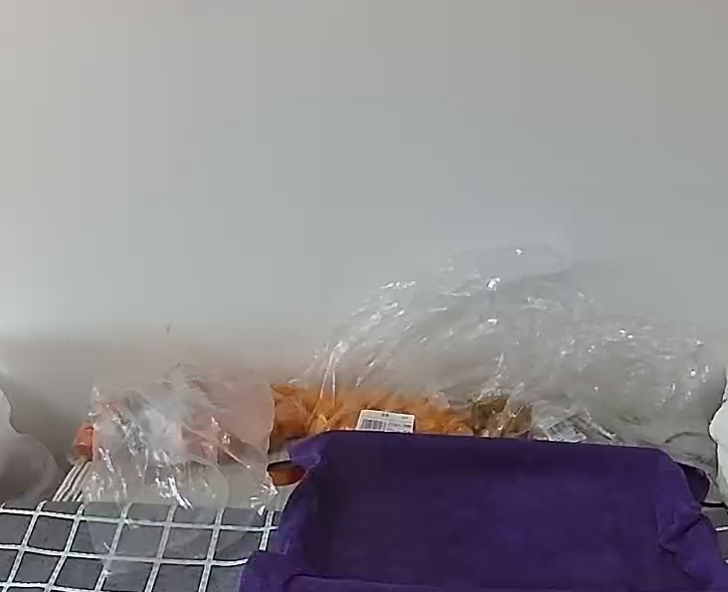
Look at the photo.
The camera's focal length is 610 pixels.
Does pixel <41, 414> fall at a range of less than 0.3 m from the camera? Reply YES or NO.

NO.

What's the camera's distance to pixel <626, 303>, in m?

0.669 m.

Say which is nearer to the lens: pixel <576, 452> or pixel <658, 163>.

Pixel <576, 452>.

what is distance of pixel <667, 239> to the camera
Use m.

0.651 m.

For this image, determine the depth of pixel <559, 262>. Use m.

0.658 m.

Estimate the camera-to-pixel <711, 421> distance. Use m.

0.576 m.

